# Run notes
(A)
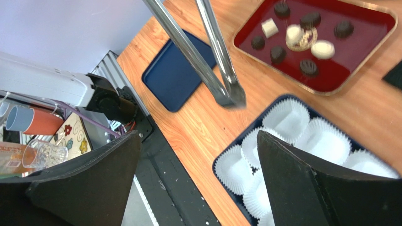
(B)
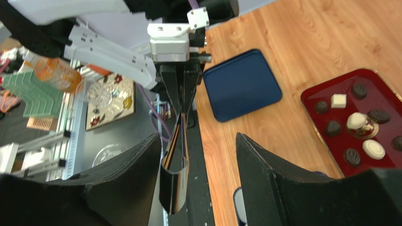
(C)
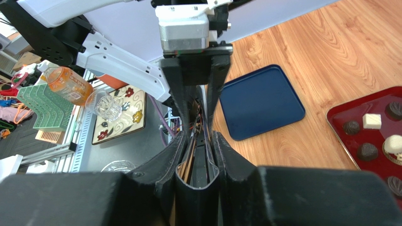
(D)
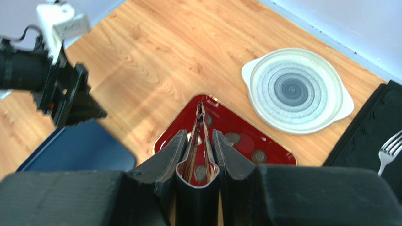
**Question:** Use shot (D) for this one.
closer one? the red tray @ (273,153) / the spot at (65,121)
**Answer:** the spot at (65,121)

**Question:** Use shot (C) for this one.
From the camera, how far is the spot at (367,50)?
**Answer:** 486 mm

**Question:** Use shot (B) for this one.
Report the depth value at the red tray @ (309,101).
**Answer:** 483 mm

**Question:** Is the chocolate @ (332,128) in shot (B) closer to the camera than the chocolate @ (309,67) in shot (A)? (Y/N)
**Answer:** N

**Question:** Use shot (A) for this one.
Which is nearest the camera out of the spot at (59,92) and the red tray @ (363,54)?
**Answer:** the red tray @ (363,54)

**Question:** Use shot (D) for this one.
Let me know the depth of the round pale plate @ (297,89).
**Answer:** 420 mm

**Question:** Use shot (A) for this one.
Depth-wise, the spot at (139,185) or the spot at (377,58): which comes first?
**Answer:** the spot at (377,58)

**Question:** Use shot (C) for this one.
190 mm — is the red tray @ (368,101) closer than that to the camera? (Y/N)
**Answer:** N

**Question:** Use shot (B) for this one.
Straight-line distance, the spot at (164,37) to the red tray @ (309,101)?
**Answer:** 410 mm

